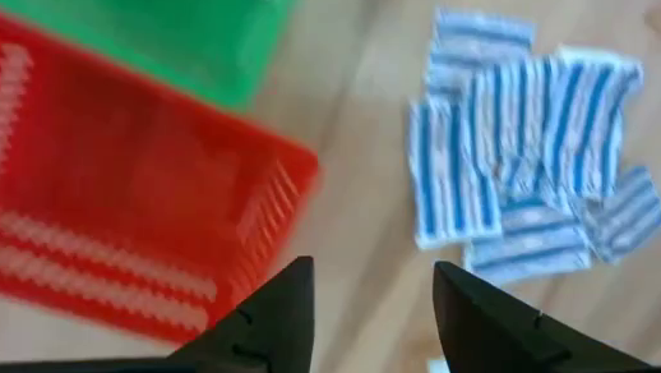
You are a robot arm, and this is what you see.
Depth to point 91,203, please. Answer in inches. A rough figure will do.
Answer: 9 inches
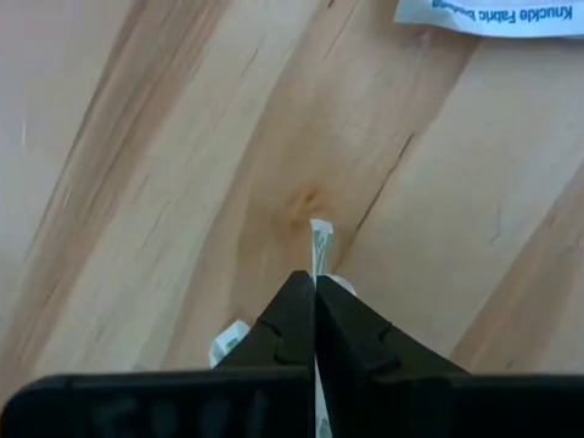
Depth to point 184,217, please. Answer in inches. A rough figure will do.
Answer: 5 inches
